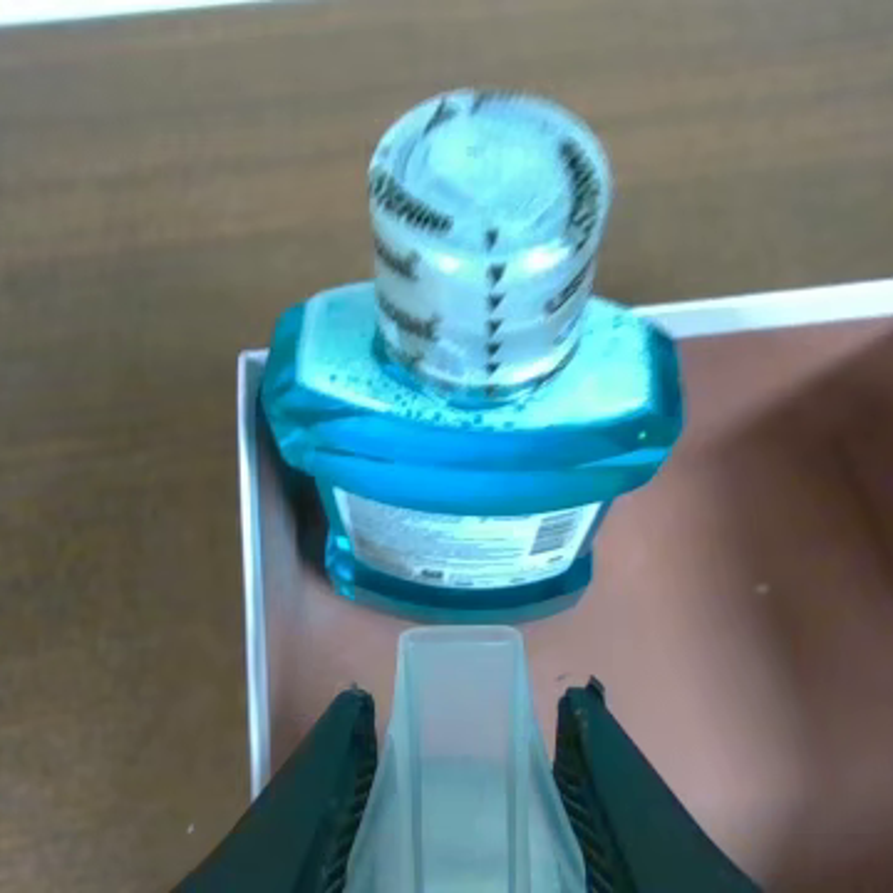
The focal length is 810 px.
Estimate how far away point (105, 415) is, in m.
0.285
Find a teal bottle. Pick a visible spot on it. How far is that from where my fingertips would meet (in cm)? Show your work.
Where the fingertips would meet: pixel (468, 733), depth ≈ 9.5 cm
Teal bottle: pixel (470, 400), depth ≈ 13.2 cm
Ahead = object depth - fingertip depth = 13.2 - 9.5 = 3.7 cm
Right of the fingertips ≈ 0.0 cm
Down from the fingertips ≈ -4.1 cm
Straight-line distance = sqrt(ahead^2 + right^2 + down^2) = sqrt(3.7^2 + 0.0^2 + (-4.1)^2) = 5.5 cm
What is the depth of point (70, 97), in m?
0.359
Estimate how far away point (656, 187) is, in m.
0.348
